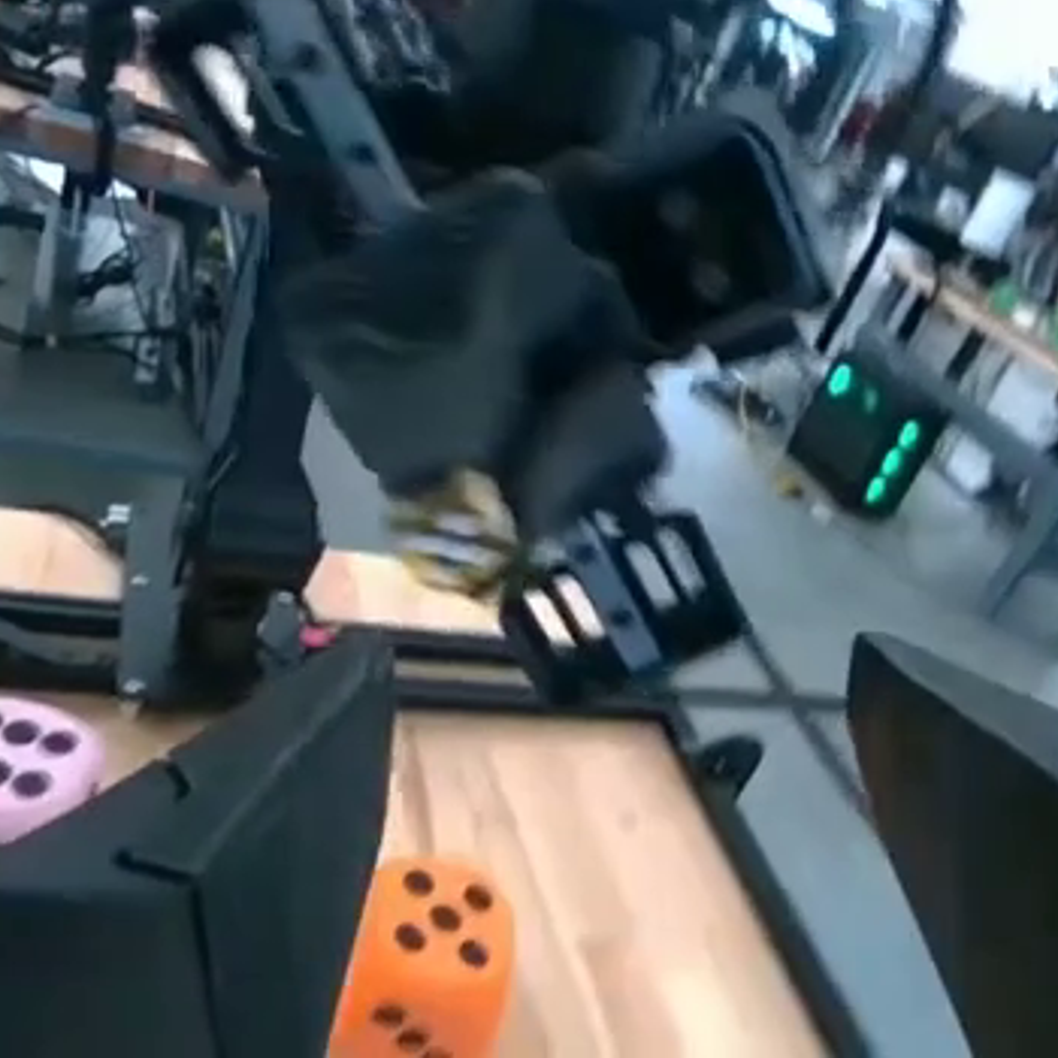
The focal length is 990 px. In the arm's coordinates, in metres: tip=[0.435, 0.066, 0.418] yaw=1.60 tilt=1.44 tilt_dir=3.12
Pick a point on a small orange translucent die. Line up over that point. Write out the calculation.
Small orange translucent die: at (430, 977)
Going straight down, the gripper lands: below the image
Gap right in the image ≈ 0.054 m
Gap up in the image ≈ 0.218 m
Image right, in the arm's axes = (cos(yaw), sin(yaw)) = (cos(1.60), sin(1.60)) = (-0.029, 1.000)
Image up, in the arm's axes = (-sin(yaw), cos(yaw)) = (-1.000, -0.029)
Move = gap right × image right + gap up × image up = 0.054 × (-0.029, 1.000) + 0.218 × (-1.000, -0.029) = (-0.220, 0.048) m
Target = tip + move = (0.435, 0.066) + (-0.220, 0.048) = (0.215, 0.114) m
Distance to move = √((-0.220)² + 0.048²) = 0.225 m
Lined up to begin with (within 0.02 m)? 0.225 ≥ 0.02, so no
